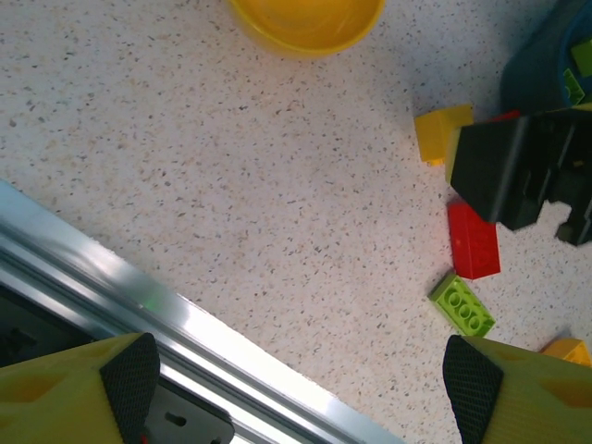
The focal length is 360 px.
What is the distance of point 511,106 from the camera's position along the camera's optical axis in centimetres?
32.1

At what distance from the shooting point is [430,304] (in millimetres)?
317

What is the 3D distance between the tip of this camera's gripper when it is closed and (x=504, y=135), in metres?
0.158

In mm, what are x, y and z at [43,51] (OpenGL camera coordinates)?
(-160, 108, -225)

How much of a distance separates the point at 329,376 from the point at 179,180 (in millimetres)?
192

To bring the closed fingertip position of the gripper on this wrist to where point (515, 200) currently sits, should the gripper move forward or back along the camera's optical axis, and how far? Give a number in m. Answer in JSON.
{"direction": "forward", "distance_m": 0.096}

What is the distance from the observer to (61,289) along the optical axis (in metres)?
0.233

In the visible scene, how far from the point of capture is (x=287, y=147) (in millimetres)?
273

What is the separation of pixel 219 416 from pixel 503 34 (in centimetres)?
40.7

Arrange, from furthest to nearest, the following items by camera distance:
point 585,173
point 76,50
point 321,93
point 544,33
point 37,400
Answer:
point 544,33 → point 321,93 → point 76,50 → point 585,173 → point 37,400

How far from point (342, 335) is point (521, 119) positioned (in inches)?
7.84

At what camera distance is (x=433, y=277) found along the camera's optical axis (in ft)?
1.040

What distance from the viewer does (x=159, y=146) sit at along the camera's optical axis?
247 millimetres

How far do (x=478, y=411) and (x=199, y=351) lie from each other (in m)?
0.222

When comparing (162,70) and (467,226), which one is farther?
(467,226)

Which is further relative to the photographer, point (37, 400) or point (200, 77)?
point (200, 77)

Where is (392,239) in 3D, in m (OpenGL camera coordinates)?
(0.081, -0.015, -0.303)

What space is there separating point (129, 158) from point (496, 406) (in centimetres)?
24.2

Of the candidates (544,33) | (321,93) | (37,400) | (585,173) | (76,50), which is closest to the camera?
(37,400)

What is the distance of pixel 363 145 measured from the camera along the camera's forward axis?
29.2 centimetres

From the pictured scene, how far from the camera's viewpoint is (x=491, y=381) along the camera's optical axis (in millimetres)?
72

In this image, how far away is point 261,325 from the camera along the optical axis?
0.895 ft

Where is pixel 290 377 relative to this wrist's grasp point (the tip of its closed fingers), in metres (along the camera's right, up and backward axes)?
(-0.005, -0.089, -0.190)

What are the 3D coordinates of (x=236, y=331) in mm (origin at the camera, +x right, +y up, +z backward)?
(-44, -82, -268)

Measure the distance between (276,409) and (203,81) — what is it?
0.830ft

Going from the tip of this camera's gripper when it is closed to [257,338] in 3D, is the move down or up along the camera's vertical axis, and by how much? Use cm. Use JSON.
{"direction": "down", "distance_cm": 5.4}
